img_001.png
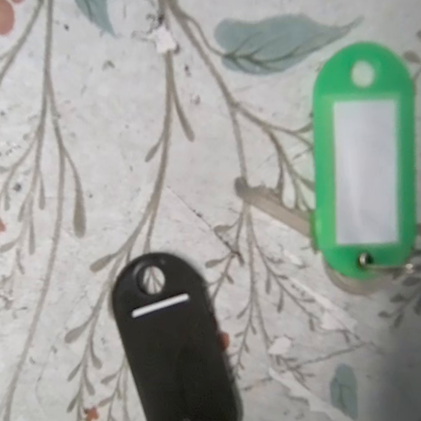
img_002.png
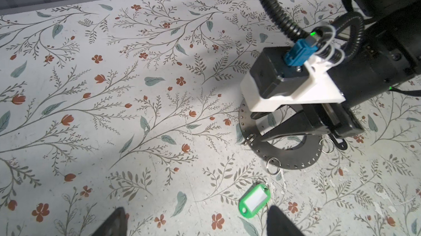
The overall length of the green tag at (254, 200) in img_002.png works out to 0.050 metres.
